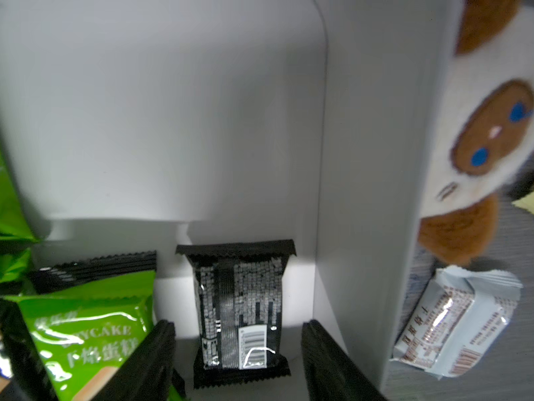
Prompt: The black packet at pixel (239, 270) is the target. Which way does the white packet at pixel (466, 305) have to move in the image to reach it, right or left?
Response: left

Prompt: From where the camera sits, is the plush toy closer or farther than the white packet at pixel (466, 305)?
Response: closer

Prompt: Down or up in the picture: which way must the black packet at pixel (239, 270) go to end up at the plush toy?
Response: up

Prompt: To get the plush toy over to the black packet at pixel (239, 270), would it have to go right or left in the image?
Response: left

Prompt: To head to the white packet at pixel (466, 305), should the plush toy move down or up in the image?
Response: down

